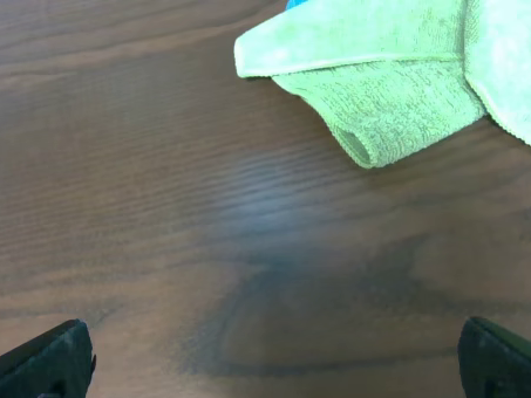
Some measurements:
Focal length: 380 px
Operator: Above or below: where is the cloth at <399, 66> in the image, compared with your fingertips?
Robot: The cloth at <399, 66> appears above the fingertips in the image.
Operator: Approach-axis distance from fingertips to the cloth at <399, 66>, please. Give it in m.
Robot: Still 0.165m.
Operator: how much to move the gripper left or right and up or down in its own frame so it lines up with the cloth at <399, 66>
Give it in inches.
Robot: It's 2.9in to the right and 2.2in up in the gripper's frame.
